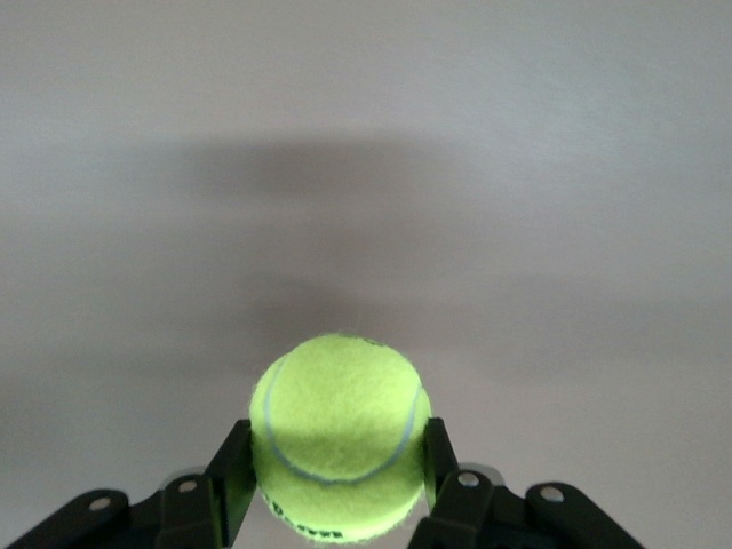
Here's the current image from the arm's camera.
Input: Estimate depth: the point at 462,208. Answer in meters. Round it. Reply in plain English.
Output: The distance from the camera to the point at 462,208 is 0.25 m.
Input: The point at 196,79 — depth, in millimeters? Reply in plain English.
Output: The camera is separated from the point at 196,79 by 248 mm.
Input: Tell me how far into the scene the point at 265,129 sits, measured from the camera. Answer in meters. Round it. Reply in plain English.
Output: The range from the camera to the point at 265,129 is 0.25 m.
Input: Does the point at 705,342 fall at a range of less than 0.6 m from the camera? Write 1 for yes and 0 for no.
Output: 1
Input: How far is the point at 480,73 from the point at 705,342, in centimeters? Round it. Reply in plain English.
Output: A string stretched from the point at 480,73 to the point at 705,342 would measure 21 cm.
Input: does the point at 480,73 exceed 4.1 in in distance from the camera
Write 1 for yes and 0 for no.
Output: 1
